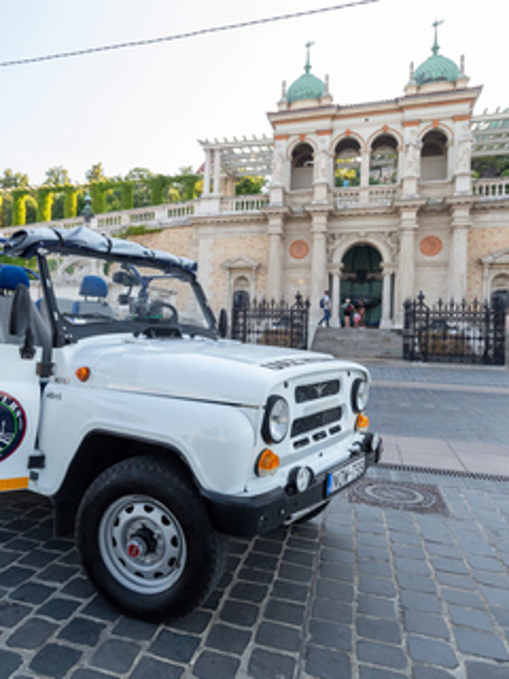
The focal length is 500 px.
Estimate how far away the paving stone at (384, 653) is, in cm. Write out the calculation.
Edge pixels: (356, 649), (406, 660)
Real span ~ 25.5 cm
Apparent span = sqrt((406 - 356)**2 + (660 - 649)**2) = 51 px
Depth = focal length * real span / apparent span = 500 * 25.5 / 51 = 250.0 cm
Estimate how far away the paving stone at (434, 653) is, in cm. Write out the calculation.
Edge pixels: (407, 646), (455, 655)
Real span ~ 24.5 cm
Apparent span = sqrt((455 - 407)**2 + (655 - 646)**2) = 49 px
Depth = focal length * real span / apparent span = 500 * 24.5 / 49 = 250.0 cm
